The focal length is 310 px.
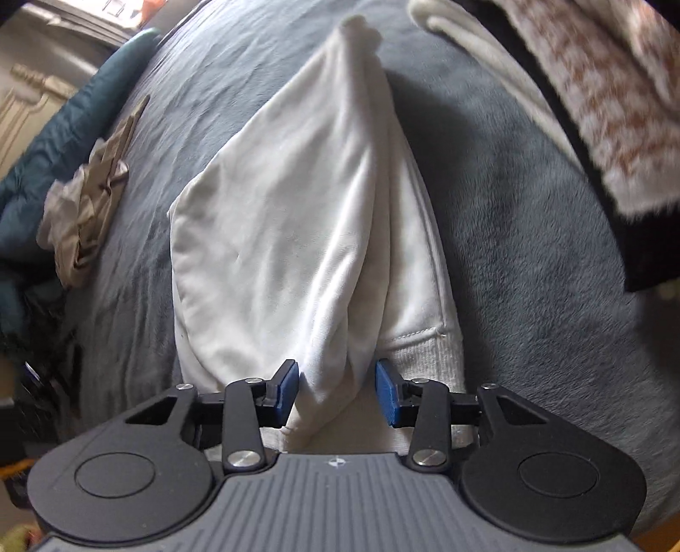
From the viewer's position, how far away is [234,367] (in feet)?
0.753

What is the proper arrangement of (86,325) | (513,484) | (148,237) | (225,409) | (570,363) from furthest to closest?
(86,325), (148,237), (570,363), (225,409), (513,484)

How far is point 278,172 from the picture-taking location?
238 millimetres

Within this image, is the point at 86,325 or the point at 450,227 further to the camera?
the point at 86,325

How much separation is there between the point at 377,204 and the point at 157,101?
0.744 metres

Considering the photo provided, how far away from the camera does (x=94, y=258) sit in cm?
55.3

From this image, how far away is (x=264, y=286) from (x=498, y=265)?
16.4 cm

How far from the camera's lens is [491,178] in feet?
0.595

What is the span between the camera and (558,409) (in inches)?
5.33

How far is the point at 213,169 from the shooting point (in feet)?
0.960

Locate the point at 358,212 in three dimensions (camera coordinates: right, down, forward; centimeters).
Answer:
(1.3, -4.9, 18.9)

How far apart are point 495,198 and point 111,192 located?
71.5cm

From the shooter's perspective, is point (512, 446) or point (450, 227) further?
point (450, 227)

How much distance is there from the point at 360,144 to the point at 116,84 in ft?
4.240

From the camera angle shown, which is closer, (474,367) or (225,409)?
(225,409)

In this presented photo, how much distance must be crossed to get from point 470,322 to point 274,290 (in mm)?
137

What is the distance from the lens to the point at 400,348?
0.563 feet

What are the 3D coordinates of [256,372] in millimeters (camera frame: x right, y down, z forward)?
(-54, 53, 203)

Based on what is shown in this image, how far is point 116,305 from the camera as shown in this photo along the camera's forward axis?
42.8 cm

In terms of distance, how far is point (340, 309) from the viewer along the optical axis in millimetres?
162

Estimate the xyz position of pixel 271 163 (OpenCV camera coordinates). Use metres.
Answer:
(-0.055, -0.107, 0.245)

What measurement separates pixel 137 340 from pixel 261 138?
0.308 m

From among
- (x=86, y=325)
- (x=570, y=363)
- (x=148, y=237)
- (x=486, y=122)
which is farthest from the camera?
(x=86, y=325)
